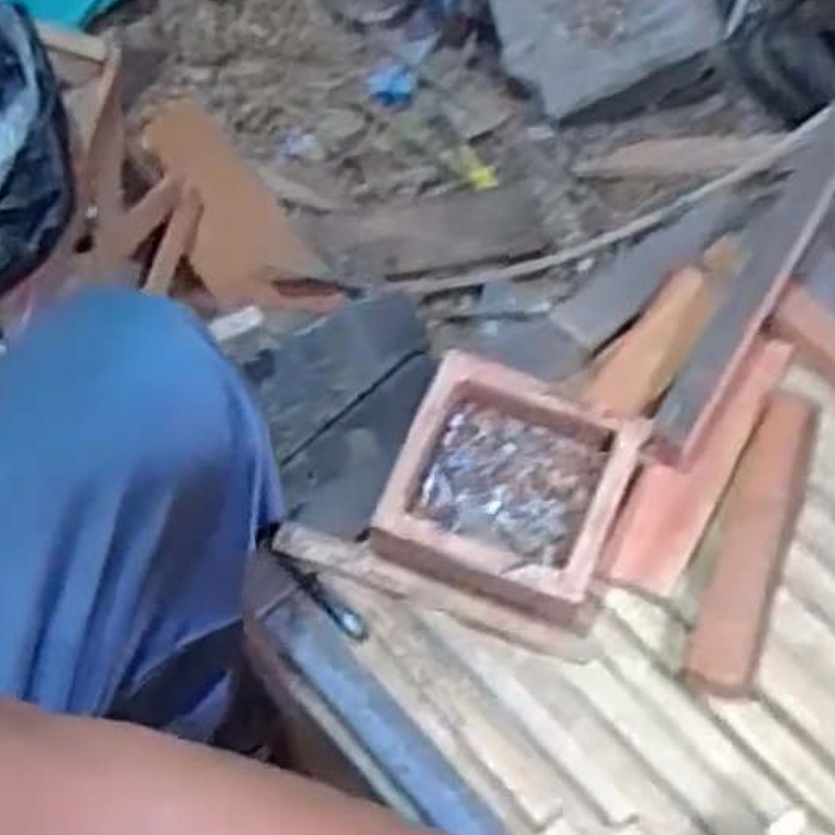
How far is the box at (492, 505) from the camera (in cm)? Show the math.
Opposite edges: (402, 446), (612, 526)
Physical size: about 10.1 cm
Apparent size = sqrt((612 - 402)^2 + (526 - 446)^2) = 225 px
Focal length: about 1230 px
Depth = focal length * physical size / apparent size = 1230 * 10.1 / 225 = 55.2 cm
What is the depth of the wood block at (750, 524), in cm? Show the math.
Opposite edges: (790, 392), (711, 695)
Physical size: about 13.7 cm
Apparent size = sqrt((790 - 711)^2 + (695 - 392)^2) = 313 px
Depth = focal length * physical size / apparent size = 1230 * 13.7 / 313 = 53.8 cm
